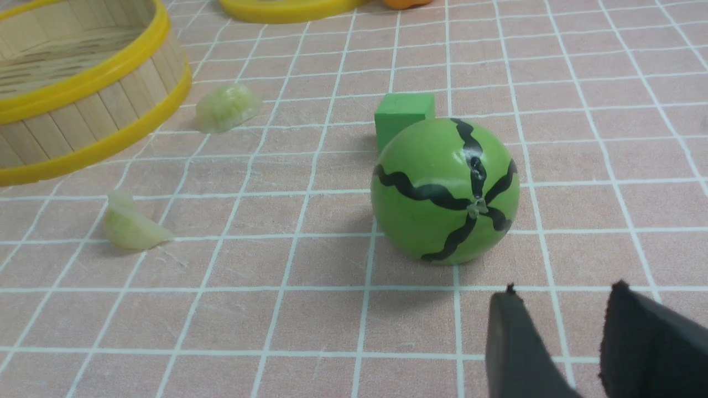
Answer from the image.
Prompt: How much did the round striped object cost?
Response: Can't tell from the photo.

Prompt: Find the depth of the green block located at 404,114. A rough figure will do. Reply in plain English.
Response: From the viewpoint of this photo, the green block located at 404,114 is 33 cm away.

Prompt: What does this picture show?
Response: A robot gripper's view of a tiled surface holding a striped green watermelon-like ball, a green block, two pale green pieces and parts of yellow-rimmed containers.

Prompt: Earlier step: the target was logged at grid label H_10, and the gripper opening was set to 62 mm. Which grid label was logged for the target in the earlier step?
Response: H_10

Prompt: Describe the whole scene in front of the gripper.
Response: A green ball-shaped object with dark stripes, like a watermelon, sits on a pinkish tiled surface with pale grid lines, with a small green block just behind it. To the left are two pale green pieces and part of a round, yellow-rimmed container that looks like a steamer basket. Another yellow-rimmed object and a bit of something orange are cut off at the top edge, and dark gripper fingers show at the bottom right.

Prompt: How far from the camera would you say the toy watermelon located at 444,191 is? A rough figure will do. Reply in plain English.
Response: The z-distance from the camera to the toy watermelon located at 444,191 is 23 cm.

